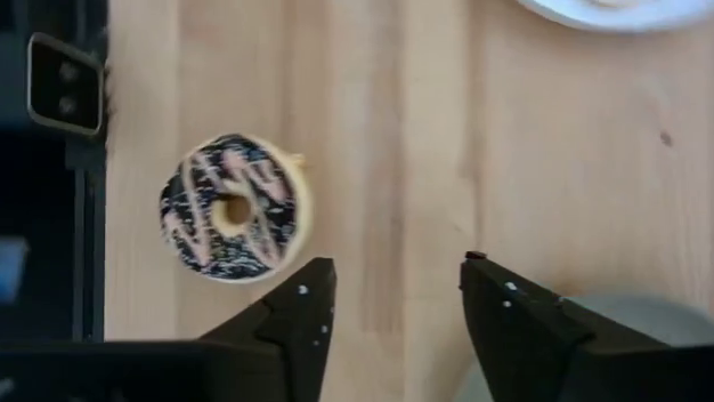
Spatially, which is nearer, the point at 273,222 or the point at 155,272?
the point at 273,222

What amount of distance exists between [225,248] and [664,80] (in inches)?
11.05

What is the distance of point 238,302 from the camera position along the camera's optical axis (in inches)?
9.04

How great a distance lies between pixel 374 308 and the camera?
226mm

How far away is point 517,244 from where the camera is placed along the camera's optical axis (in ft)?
0.732

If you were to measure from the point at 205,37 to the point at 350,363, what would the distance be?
0.739 ft

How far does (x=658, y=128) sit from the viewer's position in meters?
0.222

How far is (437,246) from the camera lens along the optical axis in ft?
0.740

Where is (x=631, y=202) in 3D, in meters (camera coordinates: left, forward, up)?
(-0.168, 0.221, -0.001)

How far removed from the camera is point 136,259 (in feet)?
0.766

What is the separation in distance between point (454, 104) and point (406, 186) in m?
0.059

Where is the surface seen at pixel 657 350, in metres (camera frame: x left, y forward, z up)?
(-0.036, 0.043, -0.018)

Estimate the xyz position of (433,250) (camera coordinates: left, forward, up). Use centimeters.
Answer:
(-4.7, 22.6, -3.0)

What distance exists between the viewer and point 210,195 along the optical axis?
0.655 feet

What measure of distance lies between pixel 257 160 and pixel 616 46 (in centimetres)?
23.0

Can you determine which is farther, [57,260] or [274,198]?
[57,260]

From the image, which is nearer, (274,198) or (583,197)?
(274,198)

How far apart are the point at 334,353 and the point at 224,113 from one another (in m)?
0.165

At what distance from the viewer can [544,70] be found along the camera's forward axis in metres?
0.227

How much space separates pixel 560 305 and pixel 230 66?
0.230m

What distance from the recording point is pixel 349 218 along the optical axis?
0.750ft
